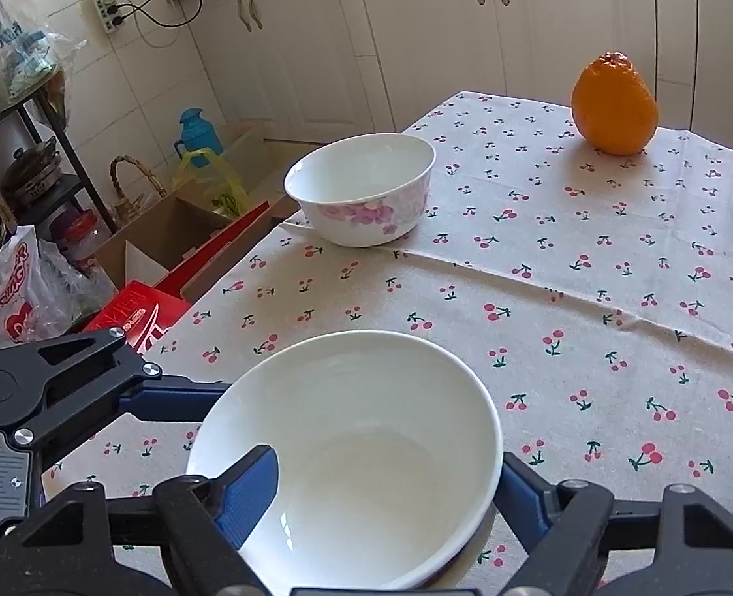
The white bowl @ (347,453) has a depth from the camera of 16.7 cm.
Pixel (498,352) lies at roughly 26.6 cm from the camera.
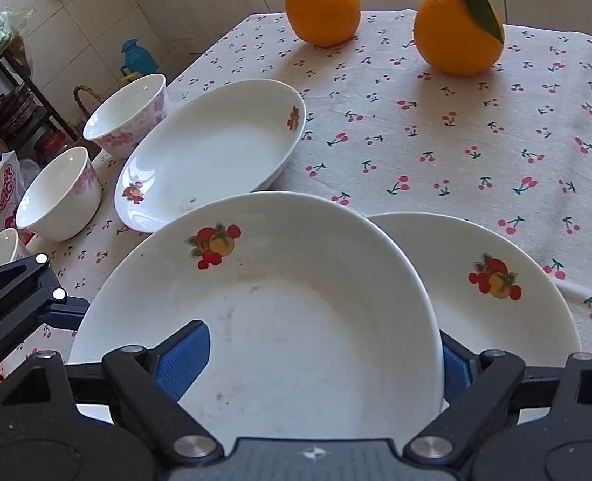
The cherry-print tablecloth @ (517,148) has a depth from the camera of 25.0 cm.
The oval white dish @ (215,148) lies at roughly 37.5 cm from the camera.
